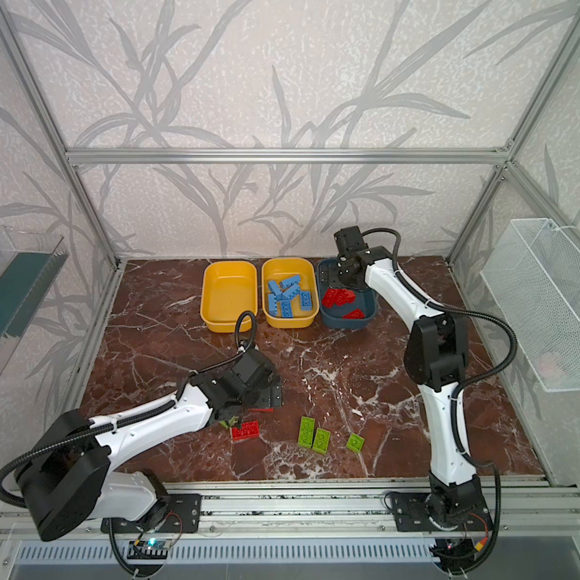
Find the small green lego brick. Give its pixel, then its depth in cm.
(355, 442), 82.8 cm
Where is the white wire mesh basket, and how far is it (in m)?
(576, 327), 0.636 m
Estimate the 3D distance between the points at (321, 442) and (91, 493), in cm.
54.9
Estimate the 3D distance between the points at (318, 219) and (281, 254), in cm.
19.0
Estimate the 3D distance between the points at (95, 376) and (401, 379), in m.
0.825
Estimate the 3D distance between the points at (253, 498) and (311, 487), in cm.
13.7
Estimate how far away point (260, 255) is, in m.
1.263
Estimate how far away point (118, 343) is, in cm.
102.4
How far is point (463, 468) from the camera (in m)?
0.647
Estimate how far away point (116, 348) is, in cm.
101.6
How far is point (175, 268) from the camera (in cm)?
121.1
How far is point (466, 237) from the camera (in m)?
1.165
